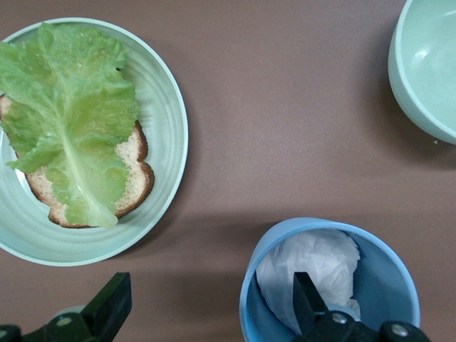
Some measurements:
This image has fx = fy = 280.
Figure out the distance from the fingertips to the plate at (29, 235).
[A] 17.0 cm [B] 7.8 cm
[A] 17.0 cm
